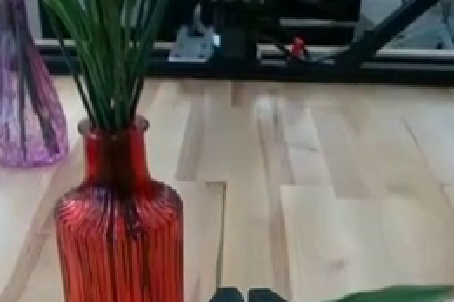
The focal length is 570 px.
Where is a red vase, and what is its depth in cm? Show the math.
Position in the image: (119, 214)
Edges: (60, 252), (182, 249)
Span in the image = √((182 - 60)² + (252 - 249)²) = 122 px
Physical span ≈ 5.5 cm
Distance from the camera = focal length · physical span / span in the image = 570 · 5.5 / 122 = 25.7 cm
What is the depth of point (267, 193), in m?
0.449
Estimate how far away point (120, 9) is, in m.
0.195
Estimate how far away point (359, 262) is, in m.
0.368
